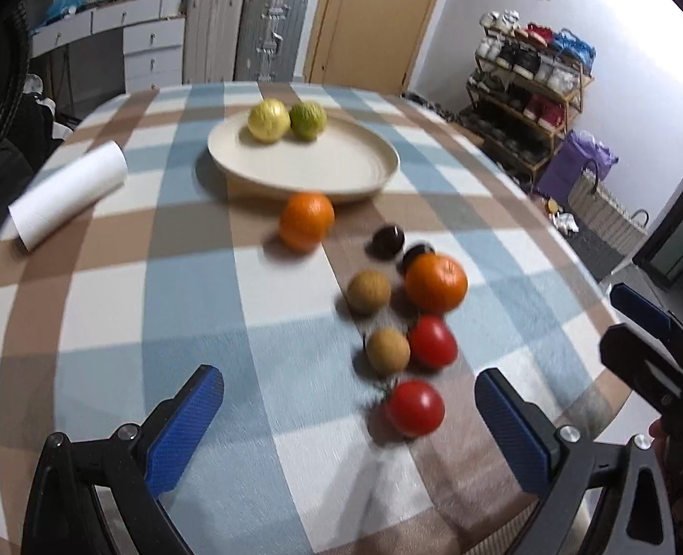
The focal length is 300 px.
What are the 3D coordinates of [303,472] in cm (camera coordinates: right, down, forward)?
(-1.9, 9.5, 12.4)

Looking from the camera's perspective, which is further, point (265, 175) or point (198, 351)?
point (265, 175)

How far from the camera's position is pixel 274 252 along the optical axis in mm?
213

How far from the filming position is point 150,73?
1.108 m

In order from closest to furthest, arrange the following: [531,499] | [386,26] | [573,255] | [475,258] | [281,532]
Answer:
[281,532], [531,499], [475,258], [573,255], [386,26]

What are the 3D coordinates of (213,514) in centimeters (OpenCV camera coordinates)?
(-6.1, 11.0, 9.9)

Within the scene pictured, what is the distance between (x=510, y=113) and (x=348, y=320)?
1692 millimetres

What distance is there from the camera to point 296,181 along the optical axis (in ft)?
0.892

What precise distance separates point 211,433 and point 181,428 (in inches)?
2.51

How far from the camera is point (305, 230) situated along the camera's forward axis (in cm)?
19.4

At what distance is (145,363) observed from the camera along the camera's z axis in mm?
139

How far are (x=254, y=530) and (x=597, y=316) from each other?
1.252 feet

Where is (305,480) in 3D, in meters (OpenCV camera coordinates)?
(-0.018, 0.098, 0.122)

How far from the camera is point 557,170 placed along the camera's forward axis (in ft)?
3.612

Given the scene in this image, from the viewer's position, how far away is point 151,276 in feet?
0.576

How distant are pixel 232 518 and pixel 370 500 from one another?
0.068m

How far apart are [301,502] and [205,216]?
209 millimetres

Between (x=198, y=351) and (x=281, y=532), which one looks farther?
(x=198, y=351)

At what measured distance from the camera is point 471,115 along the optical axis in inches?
60.33

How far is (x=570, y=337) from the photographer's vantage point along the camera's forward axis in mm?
224

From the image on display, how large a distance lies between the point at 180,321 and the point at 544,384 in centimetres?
26.0

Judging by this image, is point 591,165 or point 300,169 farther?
point 591,165

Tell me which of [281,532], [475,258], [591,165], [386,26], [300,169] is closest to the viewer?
[281,532]
